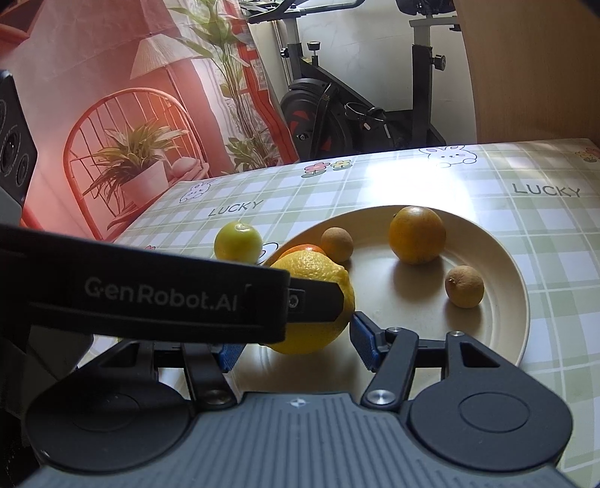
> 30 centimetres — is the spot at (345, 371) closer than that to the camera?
Yes
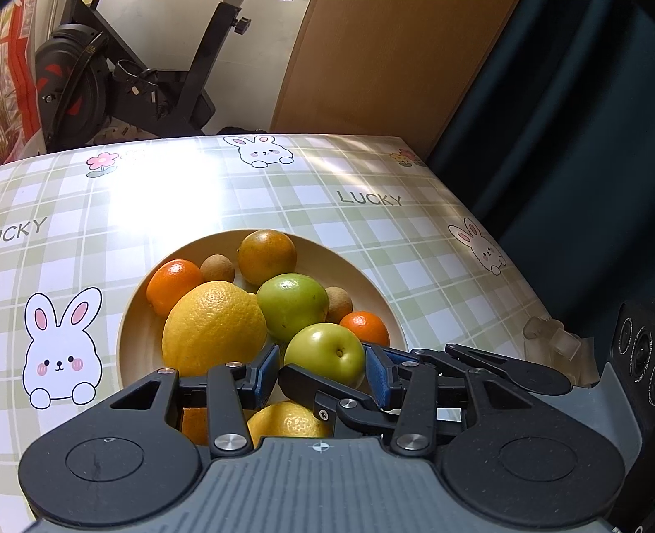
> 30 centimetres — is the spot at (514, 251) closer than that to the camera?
No
